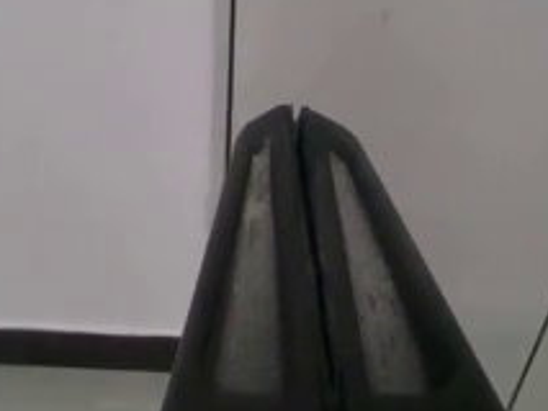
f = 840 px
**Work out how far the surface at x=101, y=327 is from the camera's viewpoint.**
1008 mm

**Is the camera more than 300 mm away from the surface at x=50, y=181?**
yes

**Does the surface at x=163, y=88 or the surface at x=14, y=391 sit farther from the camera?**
the surface at x=14, y=391

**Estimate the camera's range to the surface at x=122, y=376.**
1040 mm

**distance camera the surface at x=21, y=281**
952 mm

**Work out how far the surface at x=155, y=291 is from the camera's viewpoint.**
966 mm

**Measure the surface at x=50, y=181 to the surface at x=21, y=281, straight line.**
164 mm

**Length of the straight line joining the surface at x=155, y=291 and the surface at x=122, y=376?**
144 mm

